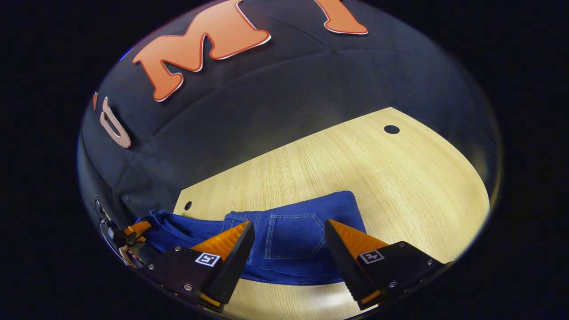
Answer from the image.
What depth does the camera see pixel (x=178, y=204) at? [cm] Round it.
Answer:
~55 cm.
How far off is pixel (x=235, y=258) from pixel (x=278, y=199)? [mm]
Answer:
~286 mm.
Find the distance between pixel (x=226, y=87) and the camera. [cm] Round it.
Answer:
~30 cm.
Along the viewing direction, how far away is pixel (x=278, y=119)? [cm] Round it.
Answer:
~42 cm.
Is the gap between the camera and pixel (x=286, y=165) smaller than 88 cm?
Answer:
Yes.
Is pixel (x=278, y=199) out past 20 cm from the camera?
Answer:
Yes.
